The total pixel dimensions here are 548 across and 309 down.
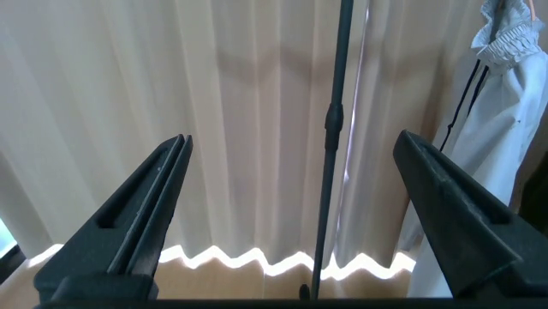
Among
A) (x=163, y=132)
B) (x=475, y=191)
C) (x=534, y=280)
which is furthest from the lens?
(x=163, y=132)

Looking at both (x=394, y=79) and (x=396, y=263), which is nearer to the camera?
(x=394, y=79)

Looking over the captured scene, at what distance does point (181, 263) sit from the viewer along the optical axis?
1.21 m

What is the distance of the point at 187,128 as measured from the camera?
874 mm

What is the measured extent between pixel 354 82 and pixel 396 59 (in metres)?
0.12

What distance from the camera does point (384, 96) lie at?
0.78m

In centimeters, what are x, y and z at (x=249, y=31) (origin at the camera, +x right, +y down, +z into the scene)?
(-5.5, -31.4, 71.1)

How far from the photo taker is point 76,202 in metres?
1.09

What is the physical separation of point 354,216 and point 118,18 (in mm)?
952

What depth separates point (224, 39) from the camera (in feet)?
2.38

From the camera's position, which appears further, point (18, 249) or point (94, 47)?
point (18, 249)

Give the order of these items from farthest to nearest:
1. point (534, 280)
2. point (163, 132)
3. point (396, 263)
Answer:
point (396, 263) > point (163, 132) > point (534, 280)

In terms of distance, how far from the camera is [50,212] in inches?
45.02

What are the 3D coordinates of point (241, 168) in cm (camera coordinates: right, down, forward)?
(-10.2, 4.8, 95.0)

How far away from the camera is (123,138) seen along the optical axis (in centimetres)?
91.2

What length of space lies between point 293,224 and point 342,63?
687mm

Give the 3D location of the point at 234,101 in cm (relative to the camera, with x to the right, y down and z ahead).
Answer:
(-10.8, -15.4, 81.9)

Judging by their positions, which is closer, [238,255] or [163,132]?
[163,132]

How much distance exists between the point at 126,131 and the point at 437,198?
0.94 metres

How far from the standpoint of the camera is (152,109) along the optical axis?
33.23 inches

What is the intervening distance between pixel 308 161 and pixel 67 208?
0.99m

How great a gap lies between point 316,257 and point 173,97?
655 mm

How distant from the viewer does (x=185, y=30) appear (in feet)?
2.36
